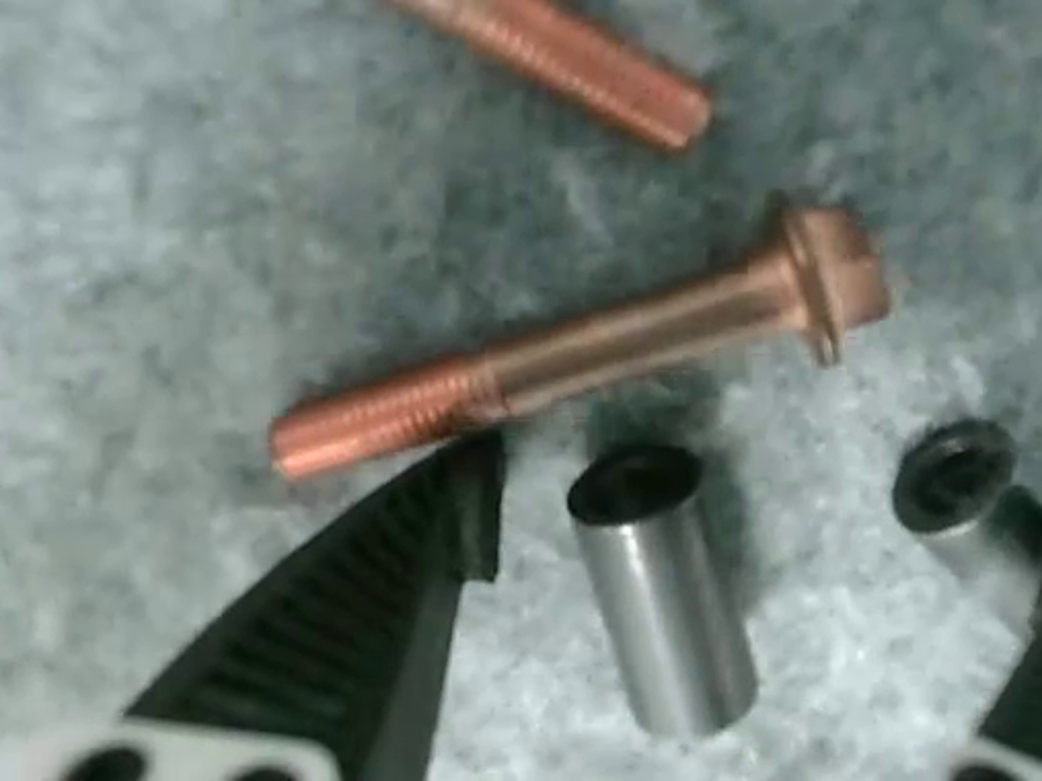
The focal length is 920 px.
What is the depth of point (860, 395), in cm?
11.9
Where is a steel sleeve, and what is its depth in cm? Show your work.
Position in the image: (658, 607)
Opposite edges: (625, 447), (699, 735)
Apparent size = sqrt((699 - 625)**2 + (735 - 447)**2) = 297 px
Physical size ~ 3.8 cm
Depth = focal length * physical size / apparent size = 920 * 3.8 / 297 = 11.8 cm
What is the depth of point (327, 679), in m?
0.083
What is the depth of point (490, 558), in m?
0.110
